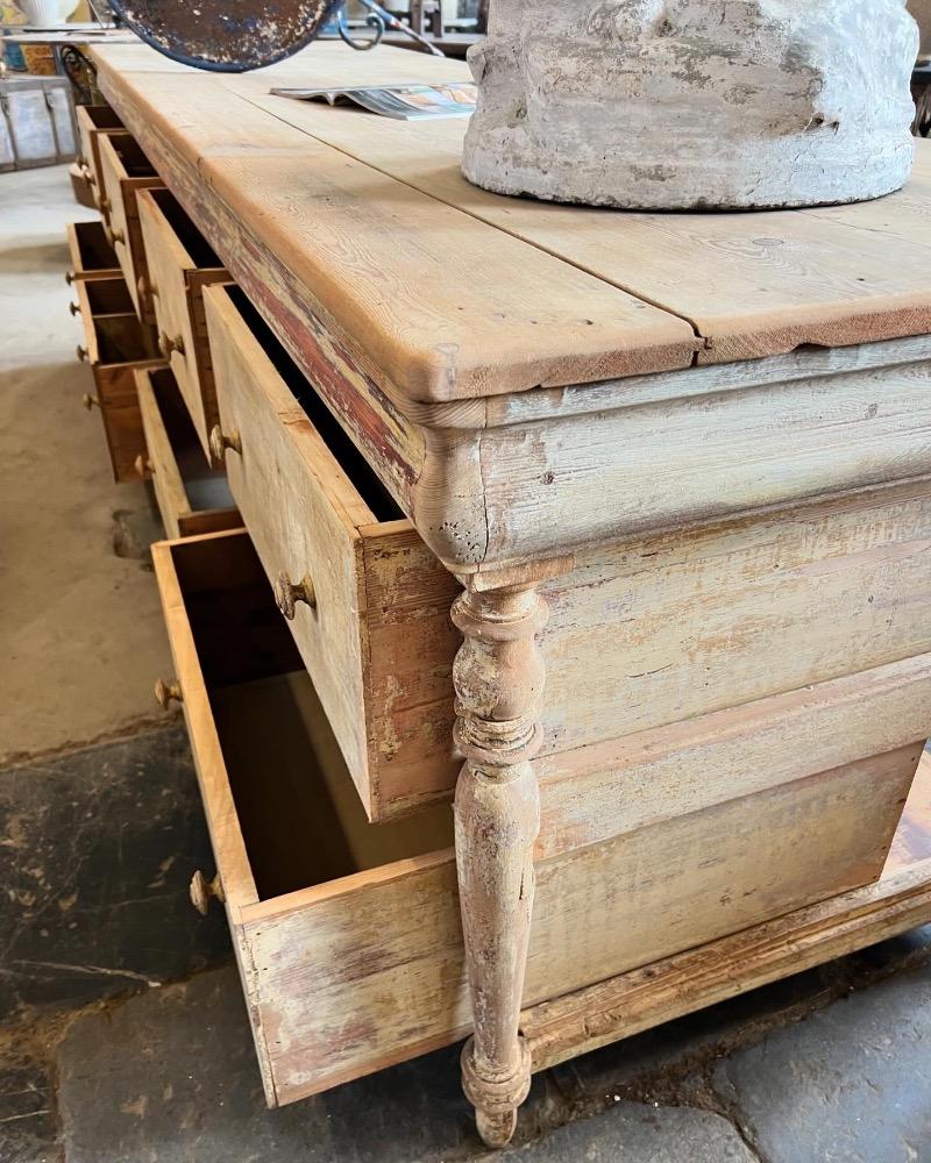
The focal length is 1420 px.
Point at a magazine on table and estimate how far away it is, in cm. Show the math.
Pixel: (397, 100)
Opposite edges: (271, 91), (474, 102)
Size in pixels = sqrt((474 - 271)^2 + (102 - 91)^2) = 203 px
Actual size: about 34.9 cm
Depth = focal length * actual size / size in pixels = 1420 * 34.9 / 203 = 244.1 cm
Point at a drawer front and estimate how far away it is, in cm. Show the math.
Pixel: (297, 521)
Opposite edges: (224, 291), (370, 800)
Size in pixels = sqrt((370 - 224)^2 + (800 - 291)^2) = 530 px
Actual size: about 56.0 cm
Depth = focal length * actual size / size in pixels = 1420 * 56.0 / 530 = 150.0 cm
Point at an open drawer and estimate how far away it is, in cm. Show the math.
Pixel: (339, 564)
Opposite edges: (222, 285), (436, 797)
Size in pixels = sqrt((436 - 222)^2 + (797 - 285)^2) = 555 px
Actual size: about 55.0 cm
Depth = focal length * actual size / size in pixels = 1420 * 55.0 / 555 = 140.7 cm
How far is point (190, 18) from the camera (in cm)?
242.4
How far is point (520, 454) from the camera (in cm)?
112.6
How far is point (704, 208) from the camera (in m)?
1.474
